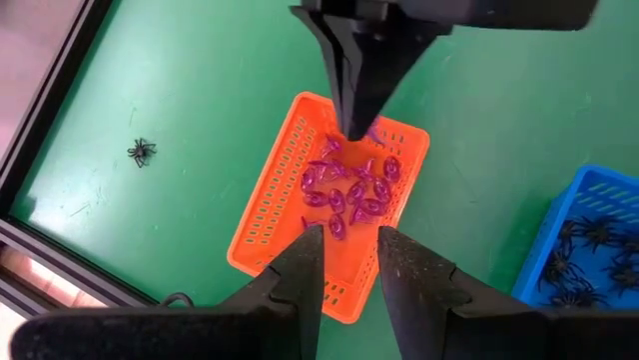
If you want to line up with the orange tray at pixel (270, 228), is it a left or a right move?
Left.
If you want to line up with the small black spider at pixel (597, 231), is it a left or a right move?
Right.
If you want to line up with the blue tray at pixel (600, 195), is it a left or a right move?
Right.
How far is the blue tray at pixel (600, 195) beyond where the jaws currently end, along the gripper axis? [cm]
11.9 cm.
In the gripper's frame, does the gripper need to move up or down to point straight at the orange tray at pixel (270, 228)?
Down.
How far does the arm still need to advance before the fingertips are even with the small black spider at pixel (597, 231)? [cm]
12.8 cm.
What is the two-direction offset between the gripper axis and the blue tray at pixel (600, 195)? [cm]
Right by 19.1 cm, then down by 3.2 cm.
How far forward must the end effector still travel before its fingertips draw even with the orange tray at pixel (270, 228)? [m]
0.165 m.
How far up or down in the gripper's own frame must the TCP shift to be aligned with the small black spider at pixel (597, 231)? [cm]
Down by 6.6 cm.
